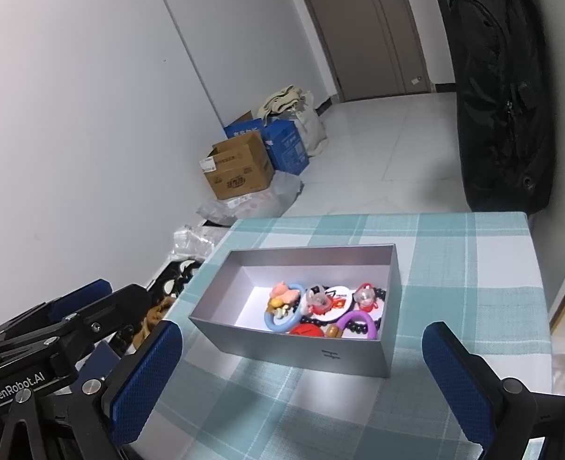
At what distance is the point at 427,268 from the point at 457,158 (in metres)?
1.153

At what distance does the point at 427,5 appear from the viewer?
1.486 metres

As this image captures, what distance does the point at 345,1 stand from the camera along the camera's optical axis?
177.5 cm

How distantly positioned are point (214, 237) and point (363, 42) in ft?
6.624

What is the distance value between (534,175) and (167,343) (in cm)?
47.9

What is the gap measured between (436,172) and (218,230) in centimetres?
98.2

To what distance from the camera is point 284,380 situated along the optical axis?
23.7 cm

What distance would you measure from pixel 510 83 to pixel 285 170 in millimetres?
1217

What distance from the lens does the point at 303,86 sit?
2.074 m

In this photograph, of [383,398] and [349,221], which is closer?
[383,398]

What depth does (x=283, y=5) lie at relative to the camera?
1.793 meters

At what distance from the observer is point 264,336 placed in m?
0.218

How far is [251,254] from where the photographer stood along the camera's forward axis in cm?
31.4

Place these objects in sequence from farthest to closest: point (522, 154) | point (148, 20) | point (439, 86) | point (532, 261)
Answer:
1. point (439, 86)
2. point (148, 20)
3. point (522, 154)
4. point (532, 261)

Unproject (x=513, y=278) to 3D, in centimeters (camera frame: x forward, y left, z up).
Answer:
(21.0, -22.3, -4.6)

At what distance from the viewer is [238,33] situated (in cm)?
144.0

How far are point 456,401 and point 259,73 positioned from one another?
189.6 cm

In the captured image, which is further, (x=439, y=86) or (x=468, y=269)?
(x=439, y=86)

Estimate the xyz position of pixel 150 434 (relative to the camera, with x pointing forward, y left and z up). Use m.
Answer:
(0.224, 0.145, -0.212)

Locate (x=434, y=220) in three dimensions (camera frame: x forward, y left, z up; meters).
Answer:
(0.323, -0.187, 0.013)

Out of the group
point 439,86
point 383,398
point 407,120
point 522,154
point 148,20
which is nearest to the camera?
point 383,398

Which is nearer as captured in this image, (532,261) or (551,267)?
(532,261)

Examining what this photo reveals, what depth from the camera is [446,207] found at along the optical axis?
93.1cm
